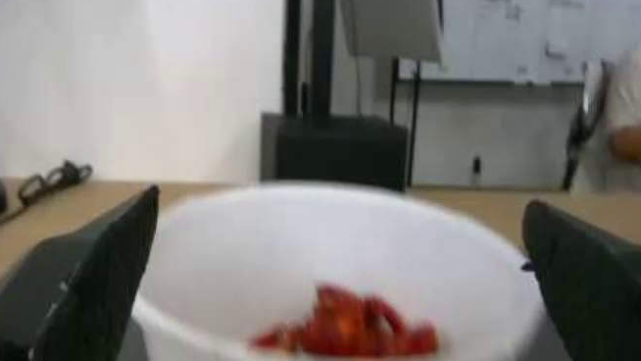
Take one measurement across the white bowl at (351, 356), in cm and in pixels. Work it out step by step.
Actual span: about 16.8 cm
Opposite edges: (148, 351), (514, 360)
Span in pixels = sqrt((514 - 148)^2 + (360 - 351)^2) = 366 px
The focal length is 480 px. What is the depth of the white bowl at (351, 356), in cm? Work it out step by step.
Distance = focal length * actual span / span in pixels = 480 * 16.8 / 366 = 22.0 cm
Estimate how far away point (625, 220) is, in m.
0.750
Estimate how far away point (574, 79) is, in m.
3.038
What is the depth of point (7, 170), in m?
0.758
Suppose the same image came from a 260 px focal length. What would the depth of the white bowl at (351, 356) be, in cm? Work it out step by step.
Distance = focal length * actual span / span in pixels = 260 * 16.8 / 366 = 11.9 cm
